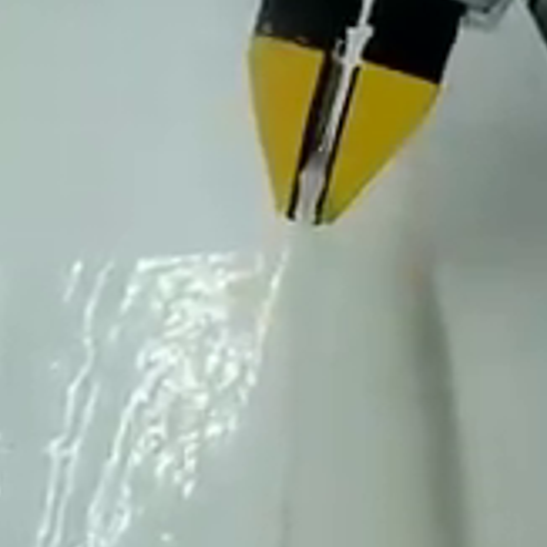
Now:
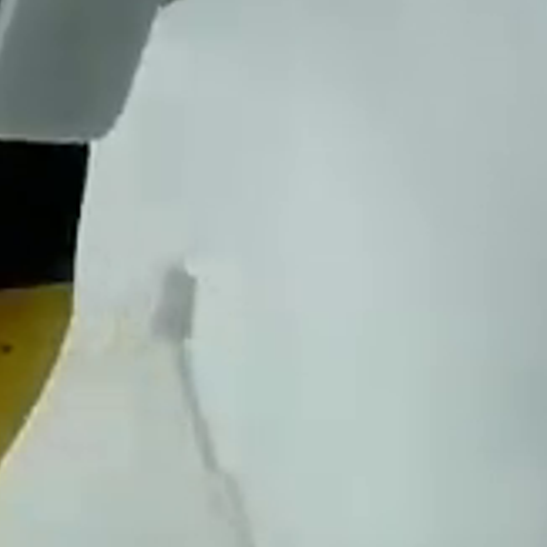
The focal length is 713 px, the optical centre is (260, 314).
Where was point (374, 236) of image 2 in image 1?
[241, 44]
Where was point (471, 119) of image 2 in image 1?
out of view
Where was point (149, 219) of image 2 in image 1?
[39, 13]
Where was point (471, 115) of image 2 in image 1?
out of view
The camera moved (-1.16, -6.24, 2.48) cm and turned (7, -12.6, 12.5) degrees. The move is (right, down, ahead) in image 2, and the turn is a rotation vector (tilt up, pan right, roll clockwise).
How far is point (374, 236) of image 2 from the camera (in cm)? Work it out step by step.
Match in image 1: (241, 44)
Lens distortion: too large to triangulate
Depth ≈ 33.8 cm
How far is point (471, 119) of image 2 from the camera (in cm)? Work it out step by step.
Match in image 1: out of view, so can't triangulate
Depth ≈ 34.5 cm
